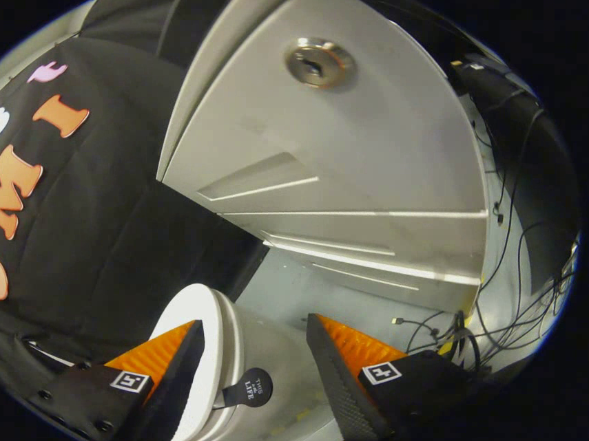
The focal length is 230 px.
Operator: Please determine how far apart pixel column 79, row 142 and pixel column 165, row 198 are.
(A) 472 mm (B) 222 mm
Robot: A
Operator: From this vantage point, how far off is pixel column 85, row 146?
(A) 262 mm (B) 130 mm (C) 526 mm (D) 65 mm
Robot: C
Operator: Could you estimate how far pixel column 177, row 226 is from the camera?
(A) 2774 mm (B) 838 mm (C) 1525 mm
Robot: B
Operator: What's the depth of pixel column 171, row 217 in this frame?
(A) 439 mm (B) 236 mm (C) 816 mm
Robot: C
